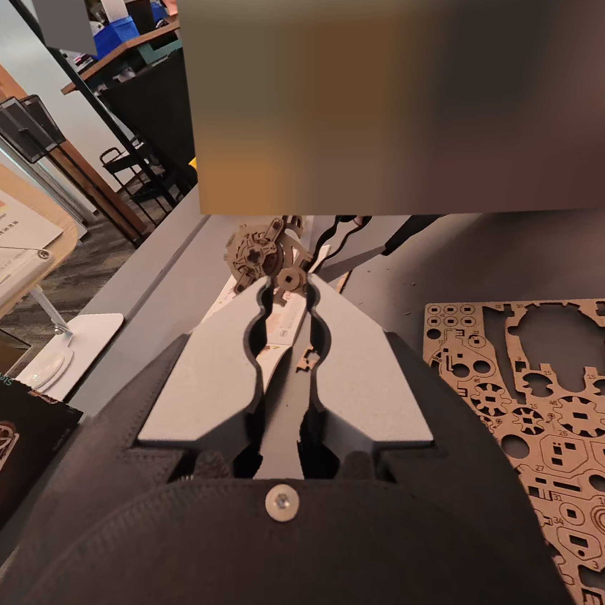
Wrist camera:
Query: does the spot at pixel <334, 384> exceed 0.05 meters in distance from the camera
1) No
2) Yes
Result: 2)
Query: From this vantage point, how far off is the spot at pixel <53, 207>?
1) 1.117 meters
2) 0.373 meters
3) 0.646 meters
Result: 2)
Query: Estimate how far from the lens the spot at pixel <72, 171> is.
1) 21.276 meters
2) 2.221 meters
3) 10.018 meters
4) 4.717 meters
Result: 2)
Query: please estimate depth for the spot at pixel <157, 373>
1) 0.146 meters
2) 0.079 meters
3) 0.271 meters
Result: 2)
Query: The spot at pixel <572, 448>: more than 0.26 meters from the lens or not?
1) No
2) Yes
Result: 1)
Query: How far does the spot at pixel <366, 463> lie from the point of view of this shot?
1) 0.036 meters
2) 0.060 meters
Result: 2)
